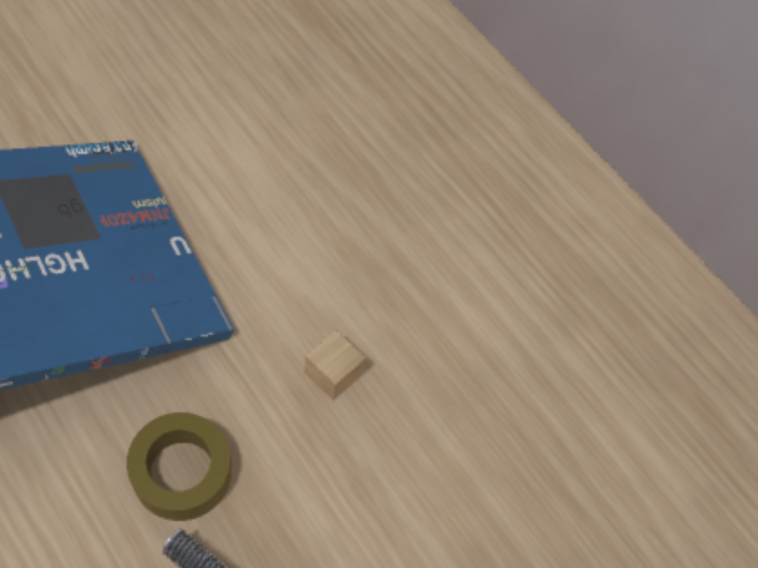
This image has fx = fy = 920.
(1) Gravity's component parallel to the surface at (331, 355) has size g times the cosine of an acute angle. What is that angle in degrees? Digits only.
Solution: 90
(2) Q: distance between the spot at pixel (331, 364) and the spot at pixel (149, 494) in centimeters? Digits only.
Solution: 11.3
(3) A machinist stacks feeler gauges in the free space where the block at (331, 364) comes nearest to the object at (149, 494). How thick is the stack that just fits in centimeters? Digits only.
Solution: 5.9
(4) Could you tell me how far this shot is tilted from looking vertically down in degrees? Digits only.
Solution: 30
